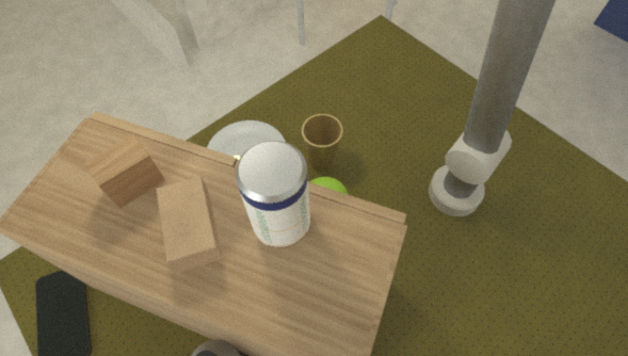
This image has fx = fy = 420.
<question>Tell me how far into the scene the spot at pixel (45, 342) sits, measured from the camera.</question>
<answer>The z-distance from the camera to the spot at pixel (45, 342) is 25.7 inches.</answer>
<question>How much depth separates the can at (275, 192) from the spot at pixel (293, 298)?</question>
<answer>The camera's distance to the spot at pixel (293, 298) is greater than its distance to the can at (275, 192) by 3.0 inches.</answer>
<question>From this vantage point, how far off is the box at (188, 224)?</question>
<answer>The box at (188, 224) appears at a camera distance of 17.8 inches.</answer>
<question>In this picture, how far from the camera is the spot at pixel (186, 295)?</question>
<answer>Relative to the camera, the spot at pixel (186, 295) sits at a depth of 17.8 inches.</answer>
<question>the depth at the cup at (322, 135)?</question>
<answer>The distance from the camera to the cup at (322, 135) comes out to 30.9 inches.</answer>
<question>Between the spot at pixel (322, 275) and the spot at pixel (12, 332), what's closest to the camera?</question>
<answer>Of the spot at pixel (322, 275) and the spot at pixel (12, 332), the one in front from the camera's view is the spot at pixel (322, 275).</answer>
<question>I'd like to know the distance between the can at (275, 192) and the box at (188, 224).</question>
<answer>In the real scene, the can at (275, 192) and the box at (188, 224) are separated by 5.2 inches, point to point.</answer>
